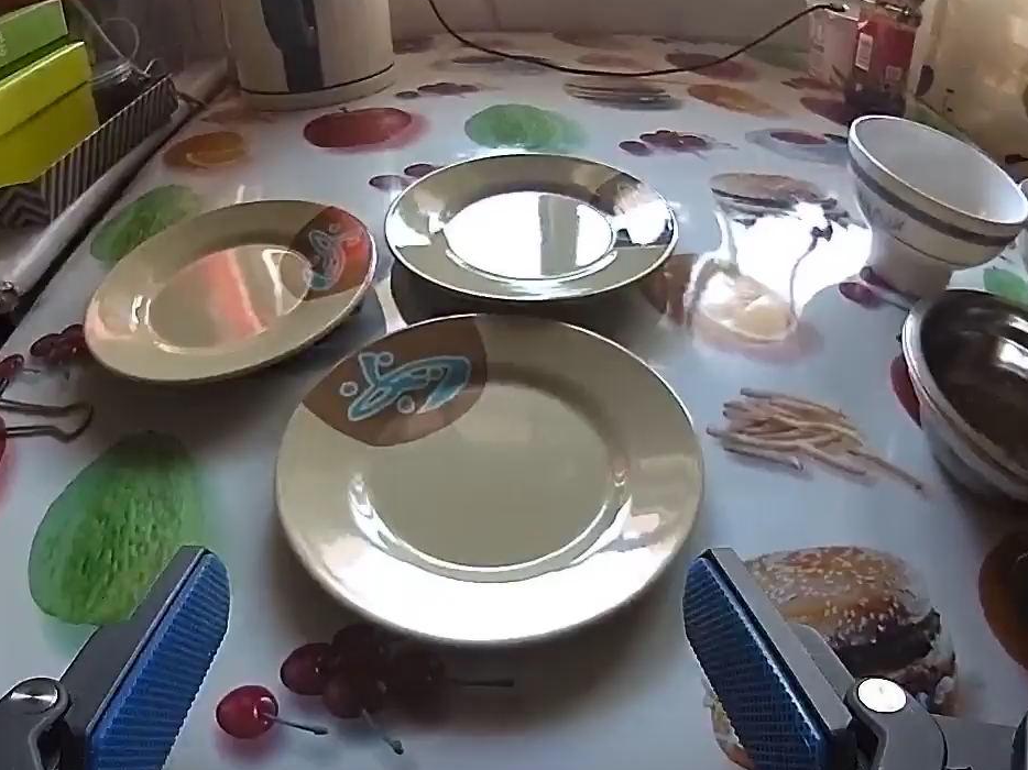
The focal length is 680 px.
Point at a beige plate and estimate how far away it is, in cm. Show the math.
Position in the image: (488, 480)
Endpoints: (276, 479), (702, 479)
Apparent size = 702 − 276 = 426 px
True size ≈ 14.8 cm
Distance from the camera = focal length × true size / apparent size = 680 × 14.8 / 426 = 23.6 cm
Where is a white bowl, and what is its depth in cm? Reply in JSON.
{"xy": [934, 201], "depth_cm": 25.0}
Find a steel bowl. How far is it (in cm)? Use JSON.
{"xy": [1026, 419], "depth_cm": 23.3}
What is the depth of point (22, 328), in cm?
32.8
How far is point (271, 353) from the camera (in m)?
0.276
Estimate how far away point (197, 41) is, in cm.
71.2
